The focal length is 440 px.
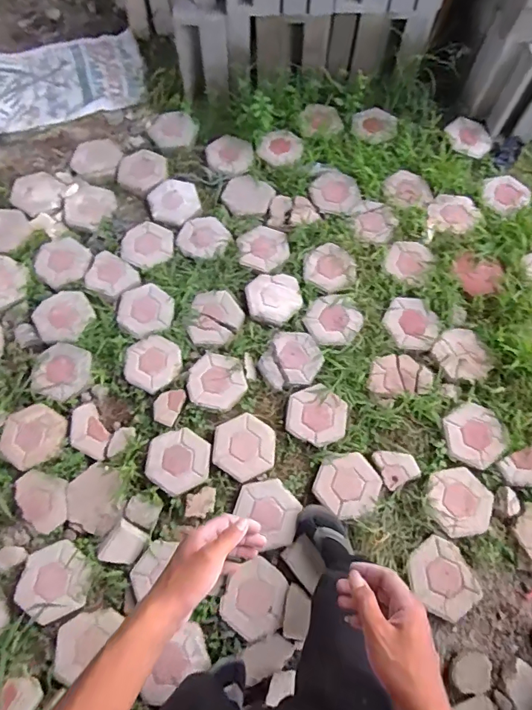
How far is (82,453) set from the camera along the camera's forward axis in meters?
1.434

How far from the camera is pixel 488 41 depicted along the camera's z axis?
1.724 meters

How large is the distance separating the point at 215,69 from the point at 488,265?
1383 mm

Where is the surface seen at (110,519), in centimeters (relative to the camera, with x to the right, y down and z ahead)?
(-48.9, 51.7, 137.4)

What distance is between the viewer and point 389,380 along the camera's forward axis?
1.508 m

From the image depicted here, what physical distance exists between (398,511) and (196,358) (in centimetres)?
83.7

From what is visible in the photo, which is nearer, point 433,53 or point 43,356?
point 43,356

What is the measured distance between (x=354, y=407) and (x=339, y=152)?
3.560 feet

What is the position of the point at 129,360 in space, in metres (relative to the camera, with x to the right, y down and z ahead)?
(-0.488, 0.020, 1.558)

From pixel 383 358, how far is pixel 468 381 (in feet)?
0.965

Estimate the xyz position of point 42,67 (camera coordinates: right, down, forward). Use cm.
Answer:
(-109.7, -141.0, 214.2)

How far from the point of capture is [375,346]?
152.6 cm

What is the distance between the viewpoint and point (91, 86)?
6.990 feet

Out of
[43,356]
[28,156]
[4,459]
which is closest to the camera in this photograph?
[4,459]

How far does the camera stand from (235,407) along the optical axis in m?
1.509

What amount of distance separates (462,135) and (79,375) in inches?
71.19

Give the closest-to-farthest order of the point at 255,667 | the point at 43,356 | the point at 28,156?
the point at 255,667
the point at 43,356
the point at 28,156

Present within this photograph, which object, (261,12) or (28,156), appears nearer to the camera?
(261,12)

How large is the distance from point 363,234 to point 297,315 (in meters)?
0.435

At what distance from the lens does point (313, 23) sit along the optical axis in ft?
5.738

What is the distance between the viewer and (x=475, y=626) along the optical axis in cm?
124.8

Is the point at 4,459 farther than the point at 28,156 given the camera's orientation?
No

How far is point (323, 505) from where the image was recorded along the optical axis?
136.3 centimetres
